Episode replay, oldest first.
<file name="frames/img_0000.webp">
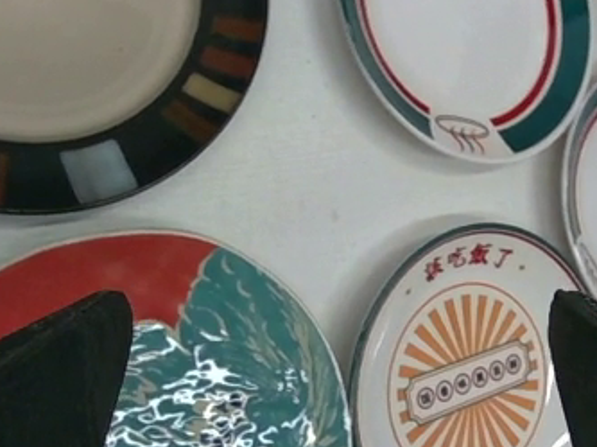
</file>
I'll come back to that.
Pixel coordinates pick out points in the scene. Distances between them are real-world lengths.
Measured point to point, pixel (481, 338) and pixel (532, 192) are 10.5 centimetres apart.
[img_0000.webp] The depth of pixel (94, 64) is 33.8 centimetres.
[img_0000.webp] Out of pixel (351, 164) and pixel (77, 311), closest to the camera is pixel (77, 311).
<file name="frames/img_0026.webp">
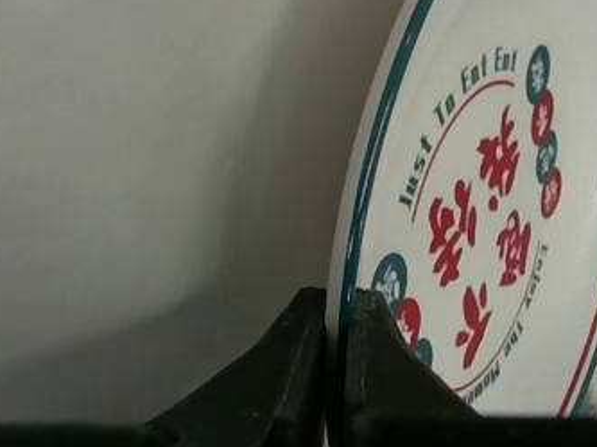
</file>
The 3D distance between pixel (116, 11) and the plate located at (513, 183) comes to 14.3 centimetres.
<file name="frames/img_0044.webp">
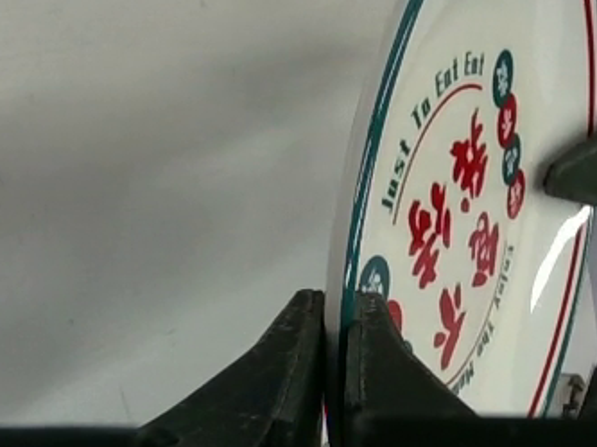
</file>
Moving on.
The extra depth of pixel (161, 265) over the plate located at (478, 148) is 13.2 centimetres.
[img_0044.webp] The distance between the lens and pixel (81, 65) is 31.0 centimetres.
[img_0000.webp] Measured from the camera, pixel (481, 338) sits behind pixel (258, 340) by 7.3 centimetres.
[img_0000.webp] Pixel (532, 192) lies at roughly 45.4 centimetres from the camera.
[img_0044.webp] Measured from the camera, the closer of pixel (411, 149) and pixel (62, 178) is pixel (411, 149).
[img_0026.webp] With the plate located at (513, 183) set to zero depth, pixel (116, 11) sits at -10.6 centimetres.
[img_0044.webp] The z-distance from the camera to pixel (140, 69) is 33.4 centimetres.
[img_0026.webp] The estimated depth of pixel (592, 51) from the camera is 22.8 centimetres.
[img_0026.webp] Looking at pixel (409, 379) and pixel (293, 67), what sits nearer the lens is pixel (409, 379).
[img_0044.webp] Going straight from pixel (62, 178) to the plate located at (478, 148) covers 17.9 centimetres.
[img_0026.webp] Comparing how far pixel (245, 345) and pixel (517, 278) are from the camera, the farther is pixel (517, 278).
